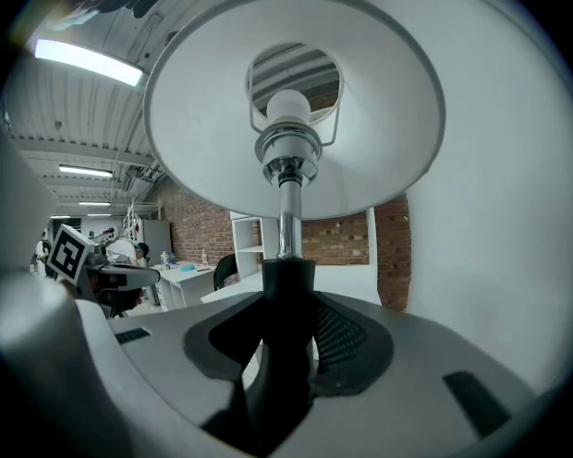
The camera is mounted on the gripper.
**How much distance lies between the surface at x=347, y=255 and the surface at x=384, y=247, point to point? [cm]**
27.9

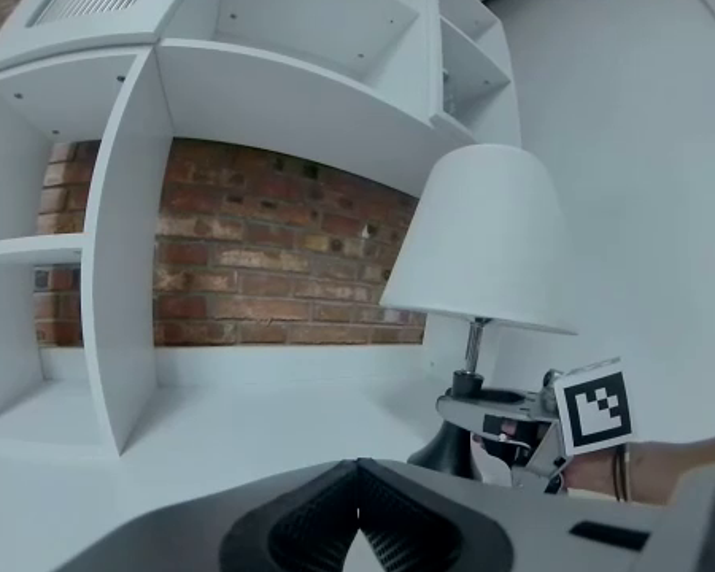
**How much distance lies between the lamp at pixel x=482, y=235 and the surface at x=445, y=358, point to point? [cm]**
52.3

